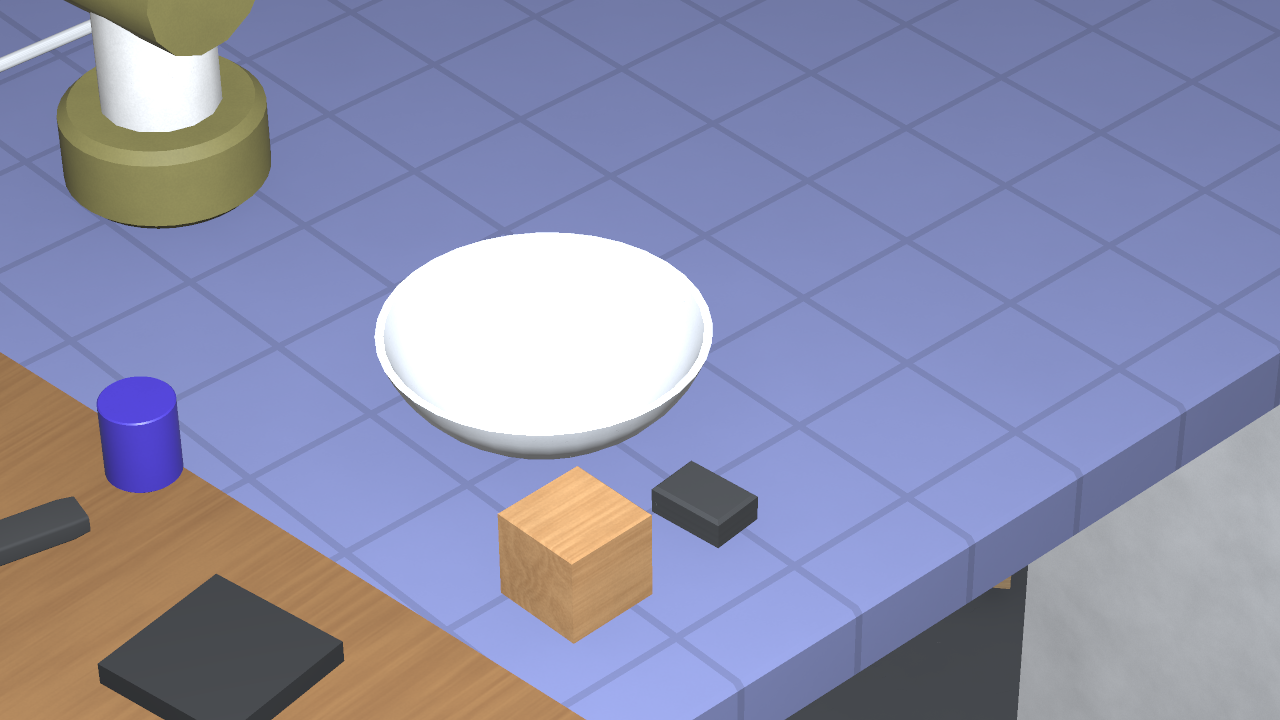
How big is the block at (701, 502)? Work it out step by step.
Actual span ≈ 3.2 cm
Endpoints: (663, 481), (745, 526)
Span in the image = √((745 - 663)² + (526 - 481)²) = 94 px
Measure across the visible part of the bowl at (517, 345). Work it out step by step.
Actual span ≈ 11.5 cm
Endpoints: (375, 341), (708, 351)
Span in the image = √((708 - 375)² + (351 - 341)²) = 333 px
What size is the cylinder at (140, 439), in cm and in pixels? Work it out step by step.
Actual span ≈ 3.9 cm
Endpoints: (133, 377), (146, 492)
Span in the image = √((146 - 133)² + (492 - 377)²) = 116 px
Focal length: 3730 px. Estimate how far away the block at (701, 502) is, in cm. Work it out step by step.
Depth = focal length × actual span / span in the image = 3730 × 3.2 / 94 = 127.0 cm
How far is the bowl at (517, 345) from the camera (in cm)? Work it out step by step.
Depth = focal length × actual span / span in the image = 3730 × 11.5 / 333 = 128.8 cm
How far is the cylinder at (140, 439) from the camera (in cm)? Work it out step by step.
Depth = focal length × actual span / span in the image = 3730 × 3.9 / 116 = 125.4 cm
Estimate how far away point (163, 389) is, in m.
1.27
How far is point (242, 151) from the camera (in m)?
1.39
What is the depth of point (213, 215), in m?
1.40
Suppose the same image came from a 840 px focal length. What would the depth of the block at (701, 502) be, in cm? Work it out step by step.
Depth = focal length × actual span / span in the image = 840 × 3.2 / 94 = 28.6 cm
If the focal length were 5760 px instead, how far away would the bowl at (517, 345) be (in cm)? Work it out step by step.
Depth = focal length × actual span / span in the image = 5760 × 11.5 / 333 = 198.9 cm
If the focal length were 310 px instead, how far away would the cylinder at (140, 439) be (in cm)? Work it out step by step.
Depth = focal length × actual span / span in the image = 310 × 3.9 / 116 = 10.4 cm
